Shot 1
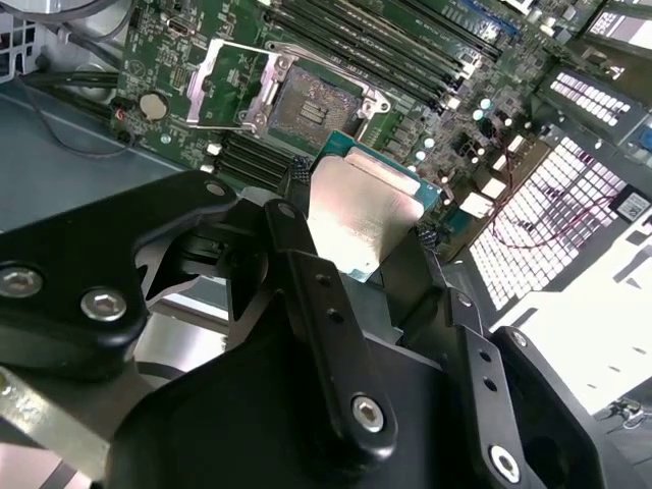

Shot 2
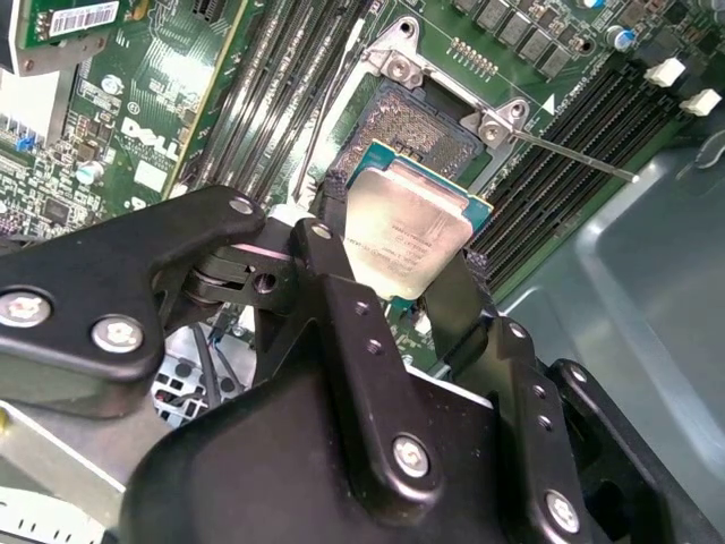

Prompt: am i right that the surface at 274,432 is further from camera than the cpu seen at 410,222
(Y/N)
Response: N

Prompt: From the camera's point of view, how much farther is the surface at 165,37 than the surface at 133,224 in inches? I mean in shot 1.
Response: Around 8.1 in

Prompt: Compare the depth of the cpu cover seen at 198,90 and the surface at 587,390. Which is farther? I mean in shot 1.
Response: The surface at 587,390

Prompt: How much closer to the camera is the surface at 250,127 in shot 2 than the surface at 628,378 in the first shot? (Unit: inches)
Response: 13.1 in

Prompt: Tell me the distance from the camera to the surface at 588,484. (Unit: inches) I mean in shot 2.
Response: Around 3.8 in

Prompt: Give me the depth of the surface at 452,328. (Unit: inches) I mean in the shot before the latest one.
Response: Around 4.0 in

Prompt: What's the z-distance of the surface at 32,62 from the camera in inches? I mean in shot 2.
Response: Around 5.0 in

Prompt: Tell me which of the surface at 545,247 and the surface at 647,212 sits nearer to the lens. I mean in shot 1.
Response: The surface at 647,212

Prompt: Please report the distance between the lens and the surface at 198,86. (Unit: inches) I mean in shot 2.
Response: Around 7.4 in

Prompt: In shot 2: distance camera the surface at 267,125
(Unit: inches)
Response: Around 7.5 in

